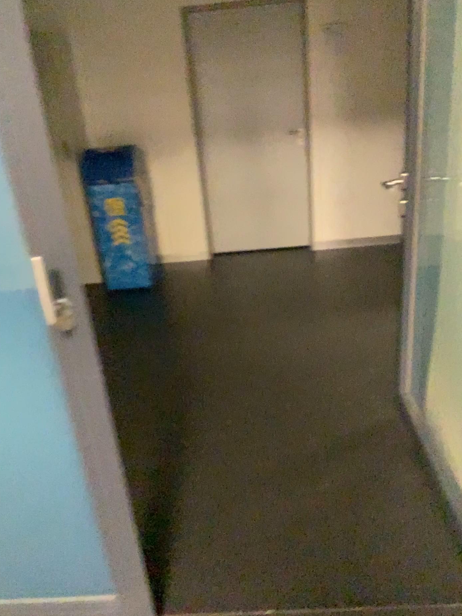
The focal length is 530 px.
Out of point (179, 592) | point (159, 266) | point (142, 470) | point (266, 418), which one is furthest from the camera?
point (159, 266)

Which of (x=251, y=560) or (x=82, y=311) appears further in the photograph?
(x=251, y=560)

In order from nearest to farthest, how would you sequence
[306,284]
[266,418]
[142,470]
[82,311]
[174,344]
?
[82,311] → [142,470] → [266,418] → [174,344] → [306,284]

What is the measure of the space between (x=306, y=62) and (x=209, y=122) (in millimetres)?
922

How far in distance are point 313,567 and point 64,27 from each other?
4083 mm

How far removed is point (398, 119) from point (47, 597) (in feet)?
13.8

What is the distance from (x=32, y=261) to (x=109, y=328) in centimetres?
262

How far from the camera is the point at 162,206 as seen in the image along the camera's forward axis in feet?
15.5

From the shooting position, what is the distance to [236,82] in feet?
14.5

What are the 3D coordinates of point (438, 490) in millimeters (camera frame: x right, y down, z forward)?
(754, 665, 1946)

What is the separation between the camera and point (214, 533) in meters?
1.86

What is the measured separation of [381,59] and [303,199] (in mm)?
1259

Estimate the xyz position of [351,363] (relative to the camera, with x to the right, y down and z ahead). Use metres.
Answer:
(0.65, 0.30, 2.88)

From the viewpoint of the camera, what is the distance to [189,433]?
243 cm

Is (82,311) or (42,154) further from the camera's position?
(82,311)

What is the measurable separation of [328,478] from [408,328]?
0.67 metres

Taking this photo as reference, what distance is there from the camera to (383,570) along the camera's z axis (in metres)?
1.65

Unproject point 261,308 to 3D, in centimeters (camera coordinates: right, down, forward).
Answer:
(21, 1, 370)

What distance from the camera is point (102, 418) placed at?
1241mm

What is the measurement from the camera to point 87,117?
4.36m

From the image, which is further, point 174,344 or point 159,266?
point 159,266

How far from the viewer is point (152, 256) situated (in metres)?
4.88

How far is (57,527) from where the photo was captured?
4.79 feet
